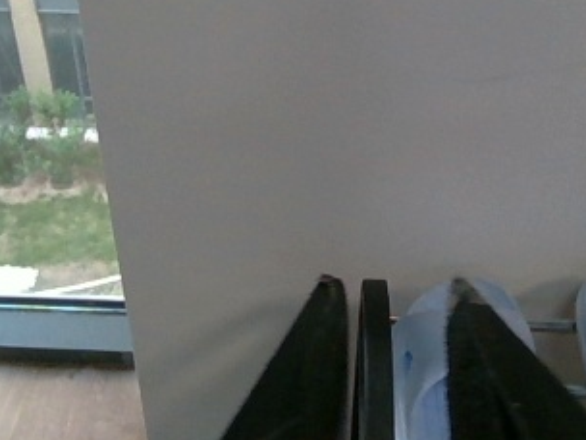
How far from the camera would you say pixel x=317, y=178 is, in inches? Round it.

Pixel x=317, y=178 sits about 19 in away.

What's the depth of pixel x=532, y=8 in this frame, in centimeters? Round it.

The camera is 42 cm from pixel x=532, y=8.

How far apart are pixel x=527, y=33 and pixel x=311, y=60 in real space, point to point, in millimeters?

About 124 mm, straight-line.

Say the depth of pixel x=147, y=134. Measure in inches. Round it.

Pixel x=147, y=134 sits about 19 in away.

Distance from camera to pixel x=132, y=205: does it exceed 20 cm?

Yes

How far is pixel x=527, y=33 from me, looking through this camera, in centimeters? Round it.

It's 42 cm away.

